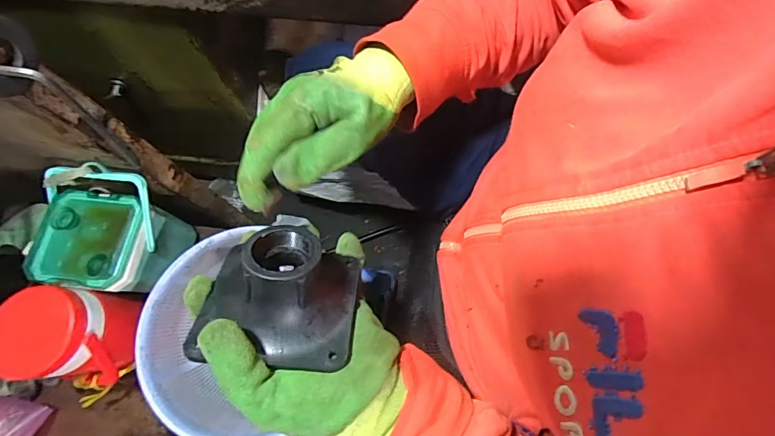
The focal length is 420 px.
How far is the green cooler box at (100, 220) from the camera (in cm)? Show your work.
Endpoints: (32, 238), (198, 237)
Physical size ≈ 23.4 cm
Size in the image = √((198 − 32)² + (238 − 237)²) = 166 px
Depth = focal length × physical size ÷ size in the image = 420 × 23.4 ÷ 166 = 59.2 cm
